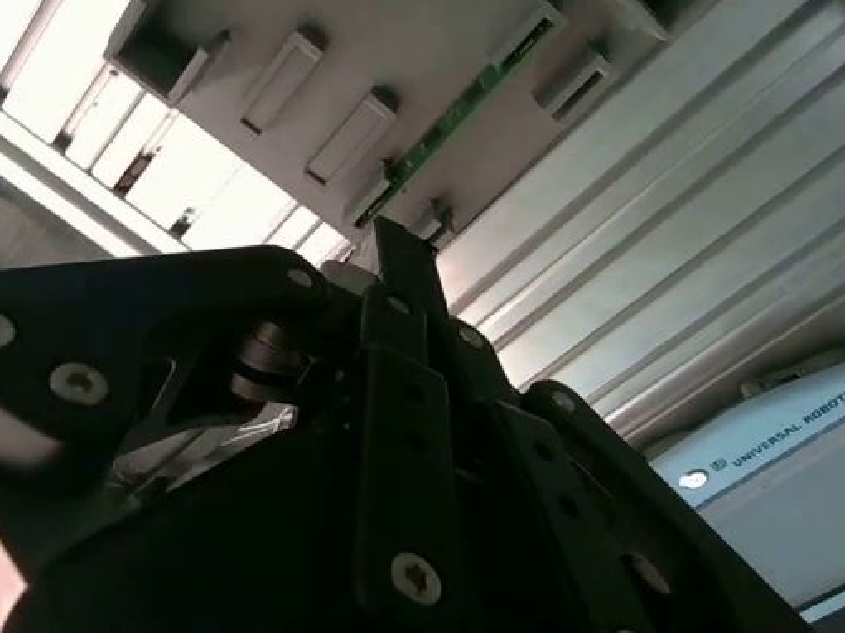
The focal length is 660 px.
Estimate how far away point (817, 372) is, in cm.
38.6
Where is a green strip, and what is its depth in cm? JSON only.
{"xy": [496, 73], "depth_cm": 31.3}
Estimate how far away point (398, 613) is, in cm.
6.1
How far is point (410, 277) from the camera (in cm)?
14.8
